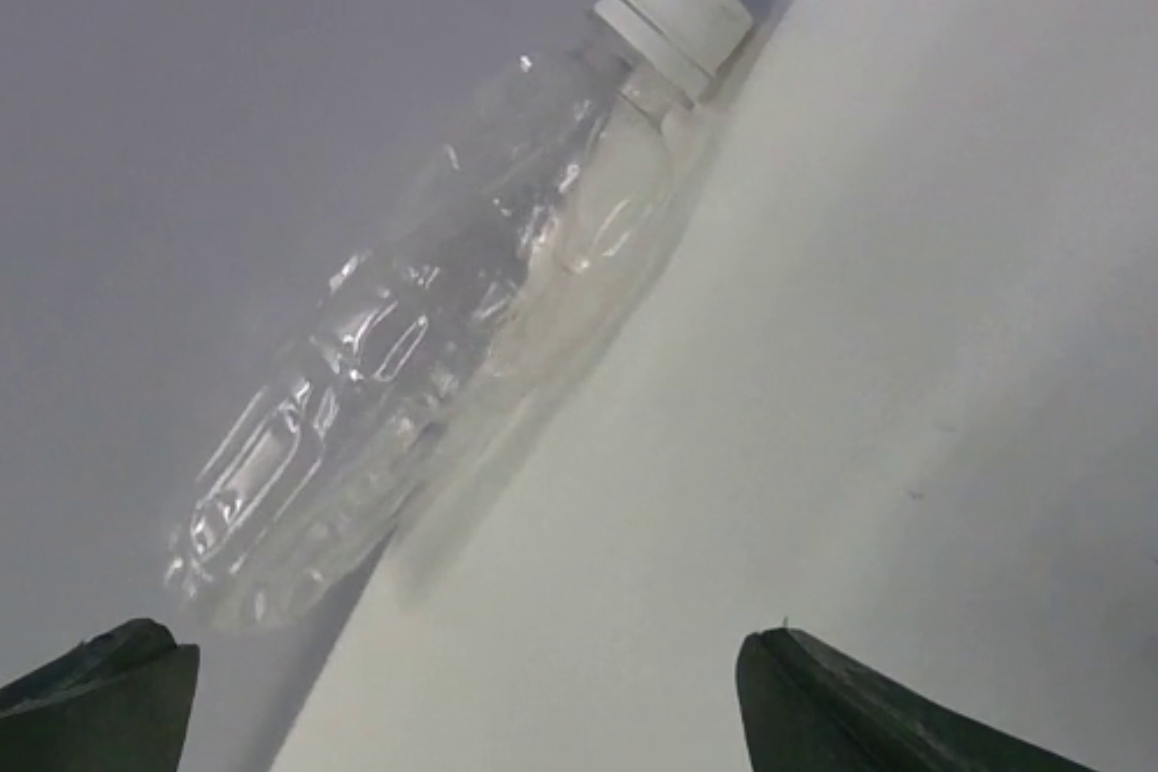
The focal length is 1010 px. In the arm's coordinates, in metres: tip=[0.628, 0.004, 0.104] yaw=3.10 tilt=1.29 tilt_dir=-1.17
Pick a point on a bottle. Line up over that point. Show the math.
Bottle: pixel (508, 268)
Going straight down, the gripper lands at: (834, 656)
Error right in the image: about -0.091 m
Error up in the image: about 0.110 m
Image right, in the arm's axes = (cos(yaw), sin(yaw)) = (cos(3.10), sin(3.10)) = (-0.999, 0.042)
Image up, in the arm's axes = (-sin(yaw), cos(yaw)) = (-0.042, -0.999)
Move = error right * image right + error up * image up = -0.091 * (-0.999, 0.042) + 0.110 * (-0.042, -0.999) = (0.086, -0.114) m
Goal = tip + move = (0.628, 0.004) + (0.086, -0.114) = (0.714, -0.110) m
Distance to move = sqrt(0.086^2 + (-0.114)^2) = 0.143 m
Lined up before the move (within 0.02 m)? 0.143 >= 0.02, so no
